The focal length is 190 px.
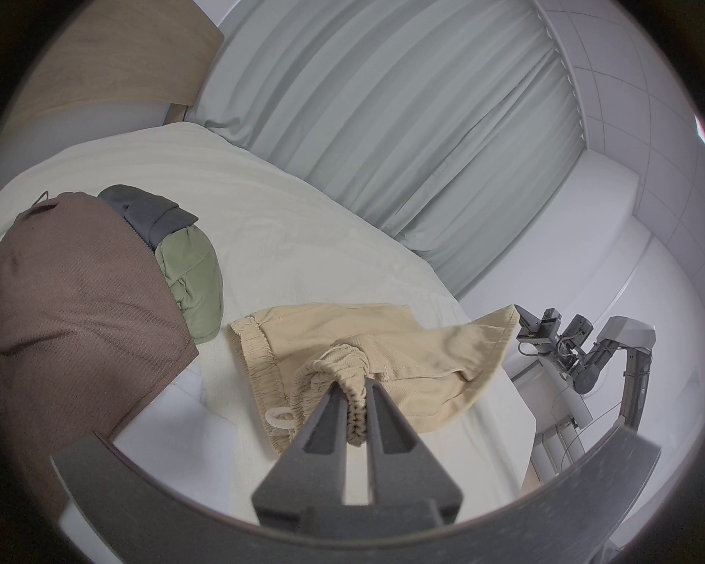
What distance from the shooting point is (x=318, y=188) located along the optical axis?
3.391 ft

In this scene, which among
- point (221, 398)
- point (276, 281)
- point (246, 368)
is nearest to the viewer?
point (221, 398)

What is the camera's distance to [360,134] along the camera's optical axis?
0.870 m

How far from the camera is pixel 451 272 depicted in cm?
181.3

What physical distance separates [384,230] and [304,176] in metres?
0.658

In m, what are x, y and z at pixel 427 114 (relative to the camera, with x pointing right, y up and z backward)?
(0.433, 0.974, -0.834)

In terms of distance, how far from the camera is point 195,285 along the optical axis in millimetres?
161

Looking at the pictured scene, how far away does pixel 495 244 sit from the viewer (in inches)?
64.96

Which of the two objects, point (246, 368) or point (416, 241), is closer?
point (246, 368)

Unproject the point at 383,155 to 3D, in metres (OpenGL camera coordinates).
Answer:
(0.178, 0.740, -0.975)

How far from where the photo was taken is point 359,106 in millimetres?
770

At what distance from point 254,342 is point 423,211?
4.742ft

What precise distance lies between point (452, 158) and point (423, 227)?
21.25 inches

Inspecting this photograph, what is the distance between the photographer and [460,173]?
1.112m

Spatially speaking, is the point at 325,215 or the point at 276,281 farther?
the point at 325,215

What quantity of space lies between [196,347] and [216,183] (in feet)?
1.359

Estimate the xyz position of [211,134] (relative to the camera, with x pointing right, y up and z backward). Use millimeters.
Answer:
(-648, 680, -601)

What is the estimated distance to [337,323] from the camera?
25.5cm

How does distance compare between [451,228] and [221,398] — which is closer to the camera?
[221,398]

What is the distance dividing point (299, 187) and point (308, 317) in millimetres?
762

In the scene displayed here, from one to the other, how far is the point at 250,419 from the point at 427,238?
1540 mm

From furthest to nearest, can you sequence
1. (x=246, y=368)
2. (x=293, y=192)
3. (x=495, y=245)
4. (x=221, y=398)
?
(x=495, y=245) > (x=293, y=192) > (x=246, y=368) > (x=221, y=398)

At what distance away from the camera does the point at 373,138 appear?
0.899m
